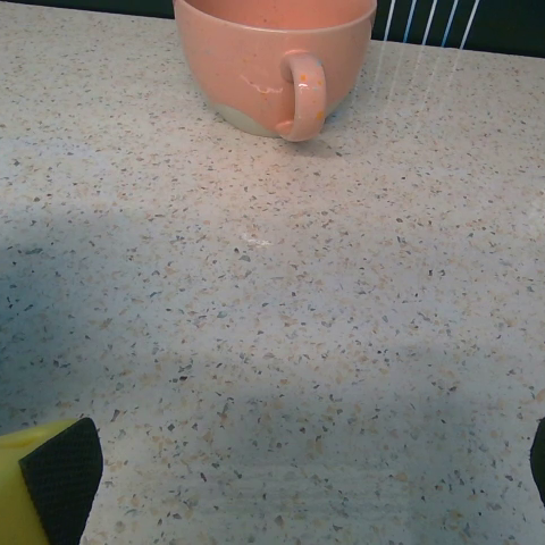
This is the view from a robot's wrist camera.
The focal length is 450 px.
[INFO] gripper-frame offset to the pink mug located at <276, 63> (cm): 2 to the left, 7 up, 18 forward
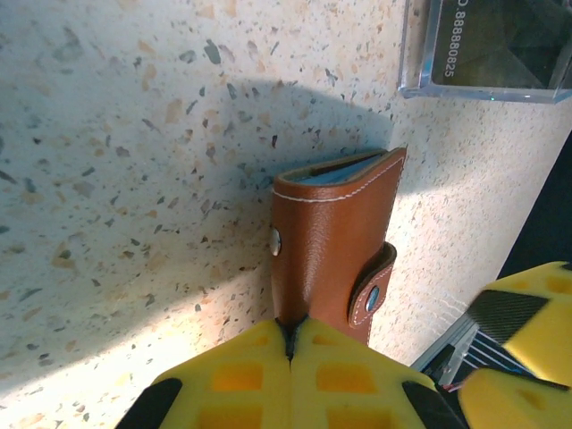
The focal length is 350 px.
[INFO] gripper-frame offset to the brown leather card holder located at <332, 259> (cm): 1 to the right, 2 up, 1 forward
